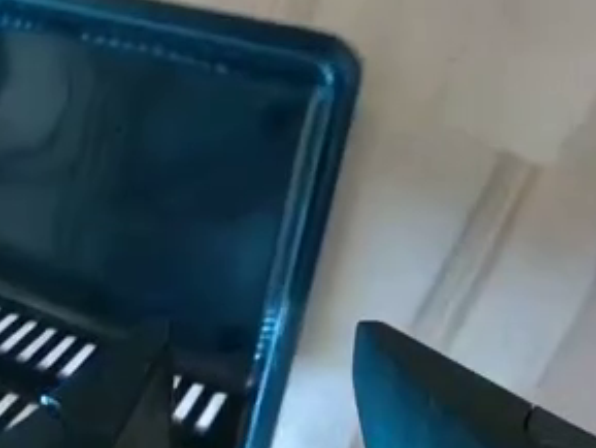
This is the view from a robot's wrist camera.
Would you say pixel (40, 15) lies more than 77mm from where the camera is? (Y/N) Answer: Y
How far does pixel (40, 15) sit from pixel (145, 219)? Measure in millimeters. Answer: 63mm
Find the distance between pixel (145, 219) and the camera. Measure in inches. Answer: 7.3in
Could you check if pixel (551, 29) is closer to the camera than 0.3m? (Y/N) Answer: Y
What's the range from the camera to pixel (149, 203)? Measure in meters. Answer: 0.184m
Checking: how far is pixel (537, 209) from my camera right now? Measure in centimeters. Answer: 16.2cm
